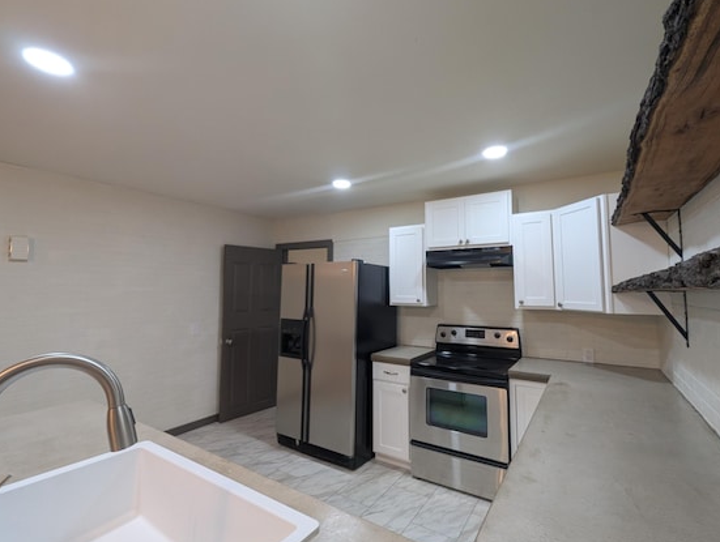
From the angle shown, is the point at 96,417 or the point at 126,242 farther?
the point at 126,242

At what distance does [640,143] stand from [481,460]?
7.62ft

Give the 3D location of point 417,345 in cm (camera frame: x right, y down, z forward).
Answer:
(58, 74, 352)

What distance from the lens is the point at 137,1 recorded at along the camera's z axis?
1184 mm

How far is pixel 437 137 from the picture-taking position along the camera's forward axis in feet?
6.98

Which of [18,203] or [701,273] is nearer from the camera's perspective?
[701,273]

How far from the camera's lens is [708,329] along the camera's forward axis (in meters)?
1.34

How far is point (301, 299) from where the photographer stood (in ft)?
10.9

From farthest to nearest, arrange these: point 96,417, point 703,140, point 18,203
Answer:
point 18,203, point 96,417, point 703,140

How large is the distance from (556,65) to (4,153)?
3416 millimetres

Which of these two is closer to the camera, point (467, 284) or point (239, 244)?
point (467, 284)

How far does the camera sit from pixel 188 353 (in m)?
3.76

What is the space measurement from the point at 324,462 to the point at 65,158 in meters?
3.09

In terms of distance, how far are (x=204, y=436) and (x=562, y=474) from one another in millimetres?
3466

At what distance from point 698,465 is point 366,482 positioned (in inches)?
87.9

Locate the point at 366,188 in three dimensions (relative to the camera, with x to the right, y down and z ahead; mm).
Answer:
(66, -750, 3195)

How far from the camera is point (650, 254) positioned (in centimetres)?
197

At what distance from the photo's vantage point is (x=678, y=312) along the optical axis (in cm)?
171

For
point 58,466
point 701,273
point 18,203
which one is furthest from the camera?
point 18,203

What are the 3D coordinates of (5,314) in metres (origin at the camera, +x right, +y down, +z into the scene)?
(-2.57, 0.31, 2.67)

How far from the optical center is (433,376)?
272 cm

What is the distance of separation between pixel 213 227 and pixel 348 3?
332 centimetres

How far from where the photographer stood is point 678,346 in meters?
1.82
